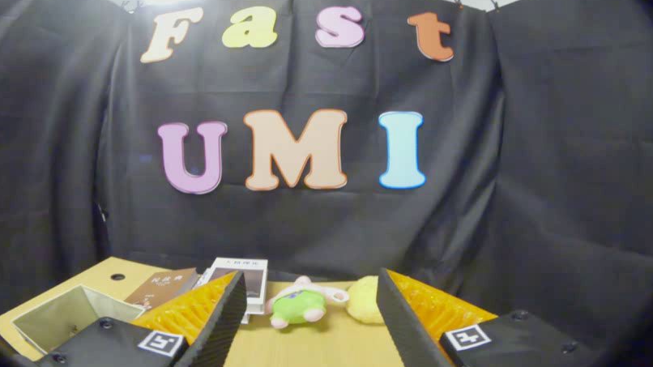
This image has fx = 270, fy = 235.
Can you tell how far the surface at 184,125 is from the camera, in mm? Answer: Estimated at 915 millimetres.
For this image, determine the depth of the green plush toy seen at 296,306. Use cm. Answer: That's 57 centimetres.
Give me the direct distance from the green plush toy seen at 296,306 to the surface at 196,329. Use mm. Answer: Straight line: 553 millimetres.
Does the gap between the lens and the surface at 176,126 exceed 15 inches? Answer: yes
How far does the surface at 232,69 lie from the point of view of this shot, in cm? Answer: It's 89 centimetres away.
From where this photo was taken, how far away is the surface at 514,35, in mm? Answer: About 710 millimetres from the camera.
